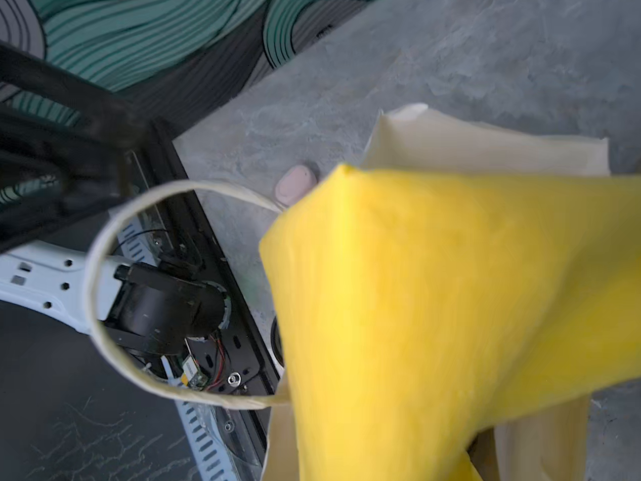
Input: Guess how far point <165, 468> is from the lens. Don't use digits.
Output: Seventeen inches
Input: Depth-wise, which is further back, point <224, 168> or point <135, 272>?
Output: Point <224, 168>
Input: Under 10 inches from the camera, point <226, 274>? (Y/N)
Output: N
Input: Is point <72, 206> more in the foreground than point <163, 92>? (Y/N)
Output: Y
